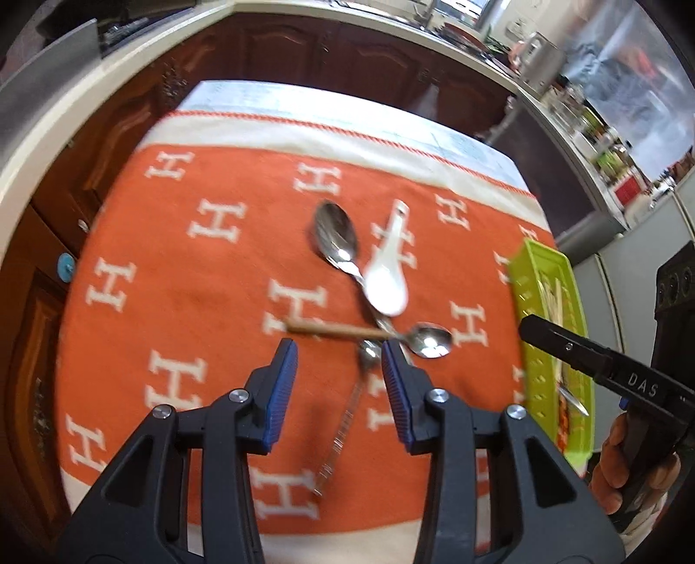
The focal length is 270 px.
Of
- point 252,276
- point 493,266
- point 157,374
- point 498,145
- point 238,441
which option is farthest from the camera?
point 498,145

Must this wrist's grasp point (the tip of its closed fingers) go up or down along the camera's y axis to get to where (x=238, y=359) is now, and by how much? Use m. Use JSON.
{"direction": "down", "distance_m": 0.030}

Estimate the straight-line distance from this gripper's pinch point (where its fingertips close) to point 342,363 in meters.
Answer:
0.08

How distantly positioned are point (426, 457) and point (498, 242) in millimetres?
285

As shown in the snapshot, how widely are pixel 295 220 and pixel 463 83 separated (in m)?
0.97

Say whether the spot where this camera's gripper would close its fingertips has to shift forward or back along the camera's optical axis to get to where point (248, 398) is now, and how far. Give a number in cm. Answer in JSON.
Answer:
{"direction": "back", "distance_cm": 5.5}

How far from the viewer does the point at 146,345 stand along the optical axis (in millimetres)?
164

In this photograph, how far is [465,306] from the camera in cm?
25.9

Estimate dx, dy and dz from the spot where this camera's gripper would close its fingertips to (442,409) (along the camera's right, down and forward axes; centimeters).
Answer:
(3.2, 0.8, -6.0)

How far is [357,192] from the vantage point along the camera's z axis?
286 mm

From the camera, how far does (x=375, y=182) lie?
30.2cm

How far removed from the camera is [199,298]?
0.19 meters

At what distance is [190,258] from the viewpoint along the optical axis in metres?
0.20

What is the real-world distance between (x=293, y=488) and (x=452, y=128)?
121.5 centimetres

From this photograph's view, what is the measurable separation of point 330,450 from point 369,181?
0.28 metres

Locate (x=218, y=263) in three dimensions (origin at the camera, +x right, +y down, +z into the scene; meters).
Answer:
(-0.104, -0.008, 0.210)

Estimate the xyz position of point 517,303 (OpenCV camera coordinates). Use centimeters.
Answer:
(22.0, 3.9, 27.8)

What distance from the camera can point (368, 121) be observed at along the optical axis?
1.224 ft

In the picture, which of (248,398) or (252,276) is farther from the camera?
(252,276)

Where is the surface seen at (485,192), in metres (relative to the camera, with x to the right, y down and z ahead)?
(0.229, -0.127, 0.367)

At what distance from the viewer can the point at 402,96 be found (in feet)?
2.70

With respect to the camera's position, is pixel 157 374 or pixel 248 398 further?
pixel 157 374

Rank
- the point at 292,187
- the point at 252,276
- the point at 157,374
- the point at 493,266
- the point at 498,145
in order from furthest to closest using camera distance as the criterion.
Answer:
the point at 498,145, the point at 493,266, the point at 292,187, the point at 252,276, the point at 157,374

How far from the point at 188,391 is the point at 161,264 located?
0.360 ft

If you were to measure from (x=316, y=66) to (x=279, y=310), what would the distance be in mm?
886

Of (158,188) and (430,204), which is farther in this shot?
(430,204)

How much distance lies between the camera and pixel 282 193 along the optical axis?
0.26 meters
